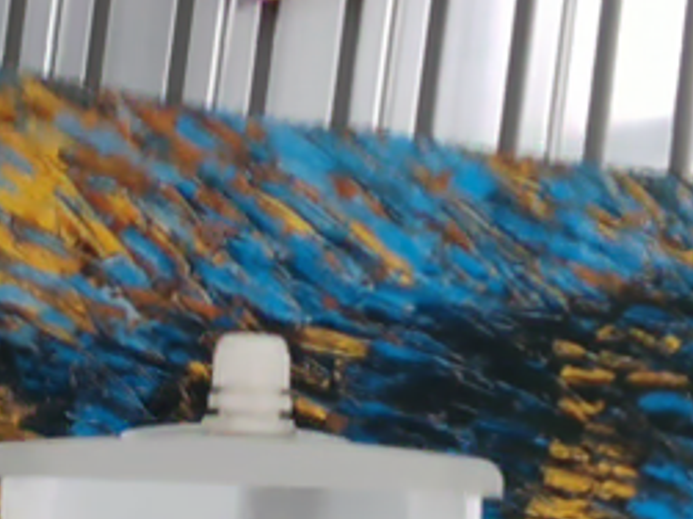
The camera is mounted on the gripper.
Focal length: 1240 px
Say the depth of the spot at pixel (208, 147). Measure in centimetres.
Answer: 59.9 cm.
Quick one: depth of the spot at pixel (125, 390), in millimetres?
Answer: 582 mm.
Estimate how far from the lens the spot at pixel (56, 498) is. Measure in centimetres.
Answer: 40.7 cm.
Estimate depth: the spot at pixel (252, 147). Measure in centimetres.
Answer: 60.2 cm.
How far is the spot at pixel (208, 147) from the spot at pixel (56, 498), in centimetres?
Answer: 23.6 cm.
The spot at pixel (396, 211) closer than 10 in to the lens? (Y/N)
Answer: N.
